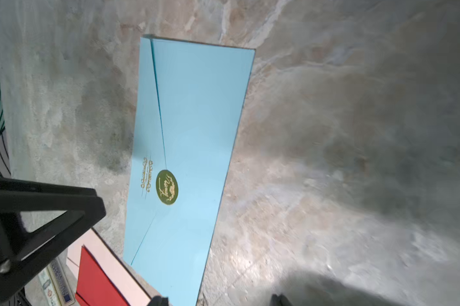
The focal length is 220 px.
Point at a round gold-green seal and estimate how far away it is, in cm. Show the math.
Position in the image: (166, 184)
Opposite edges: (164, 169), (169, 204)
Size in pixels = sqrt((169 - 164)^2 + (204 - 169)^2) = 35 px
Real size ≈ 3.0 cm
Distance from the camera = focal length * real size / size in pixels = 220 * 3.0 / 35 = 18.9 cm
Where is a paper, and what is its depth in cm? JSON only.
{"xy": [192, 84], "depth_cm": 16.7}
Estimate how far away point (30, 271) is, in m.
0.152
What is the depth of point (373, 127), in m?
0.110
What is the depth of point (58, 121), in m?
0.297
